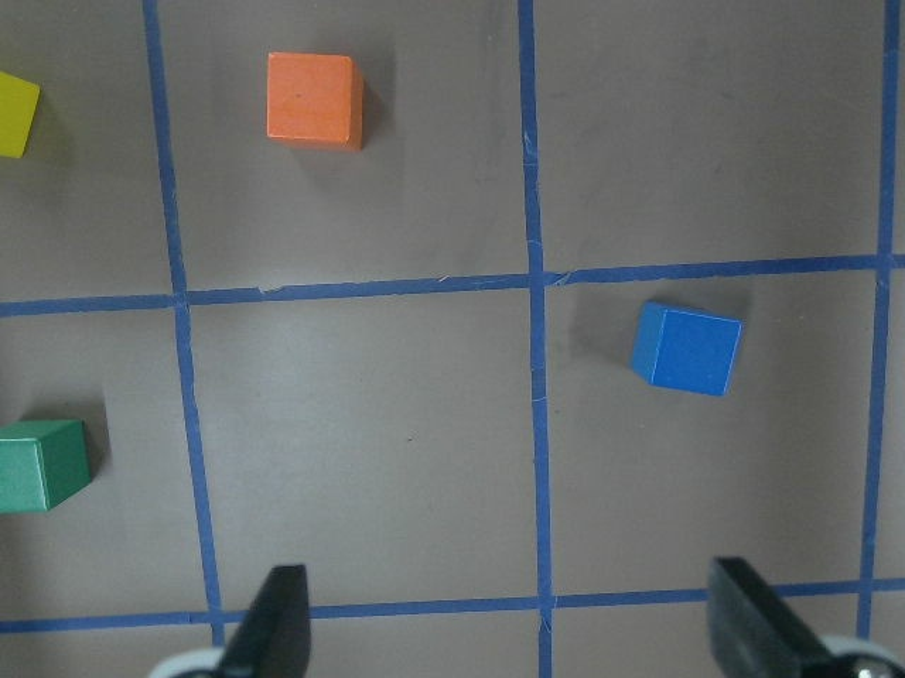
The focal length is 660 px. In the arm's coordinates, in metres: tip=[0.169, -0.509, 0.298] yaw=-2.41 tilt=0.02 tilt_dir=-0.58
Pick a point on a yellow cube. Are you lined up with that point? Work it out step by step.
Yellow cube: at (17, 92)
Spot straight below the gripper: (476, 384)
Offset right in the image ≈ -0.282 m
Offset up in the image ≈ 0.195 m
Image right, in the arm's axes = (cos(yaw), sin(yaw)) = (cos(-2.41), sin(-2.41)) = (-0.744, -0.668)
Image up, in the arm's axes = (-sin(yaw), cos(yaw)) = (0.668, -0.744)
Move = offset right × image right + offset up × image up = -0.282 × (-0.744, -0.668) + 0.195 × (0.668, -0.744) = (0.340, 0.043) m
New position = tip + move = (0.169, -0.509) + (0.340, 0.043) = (0.509, -0.466) m
Distance to move = √(0.340² + 0.043²) = 0.343 m
Lined up (within 0.02 m)? 0.343 ≥ 0.02, so no
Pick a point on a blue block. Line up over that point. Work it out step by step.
Blue block: at (686, 346)
Spot straight below the gripper: (476, 384)
Offset right in the image ≈ 0.127 m
Offset up in the image ≈ 0.029 m
Image right, in the arm's axes = (cos(yaw), sin(yaw)) = (cos(-2.41), sin(-2.41)) = (-0.744, -0.668)
Image up, in the arm's axes = (-sin(yaw), cos(yaw)) = (0.668, -0.744)
Move = offset right × image right + offset up × image up = 0.127 × (-0.744, -0.668) + 0.029 × (0.668, -0.744) = (-0.075, -0.106) m
New position = tip + move = (0.169, -0.509) + (-0.075, -0.106) = (0.094, -0.615) m
Distance to move = √((-0.075)² + (-0.106)²) = 0.130 m
Lined up already (within 0.02 m)? 0.130 ≥ 0.02, so no
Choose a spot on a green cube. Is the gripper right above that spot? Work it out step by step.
Green cube: at (43, 452)
Spot straight below the gripper: (476, 384)
Offset right in the image ≈ -0.278 m
Offset up in the image ≈ -0.031 m
Image right, in the arm's axes = (cos(yaw), sin(yaw)) = (cos(-2.41), sin(-2.41)) = (-0.744, -0.668)
Image up, in the arm's axes = (-sin(yaw), cos(yaw)) = (0.668, -0.744)
Move = offset right × image right + offset up × image up = -0.278 × (-0.744, -0.668) + (-0.031) × (0.668, -0.744) = (0.186, 0.209) m
New position = tip + move = (0.169, -0.509) + (0.186, 0.209) = (0.355, -0.300) m
Distance to move = √(0.186² + 0.209²) = 0.280 m
Lined up (within 0.02 m)? 0.280 ≥ 0.02, so no
